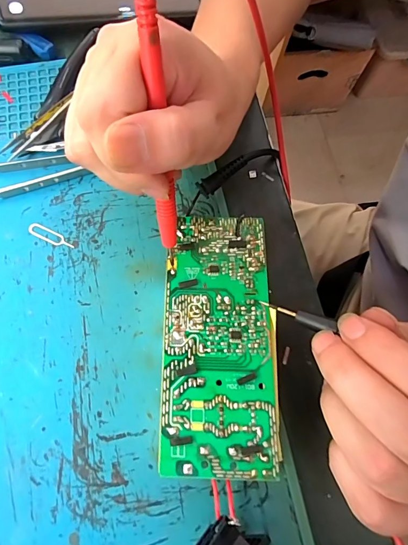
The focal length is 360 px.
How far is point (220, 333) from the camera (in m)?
0.19
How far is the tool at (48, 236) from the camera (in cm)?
23.4
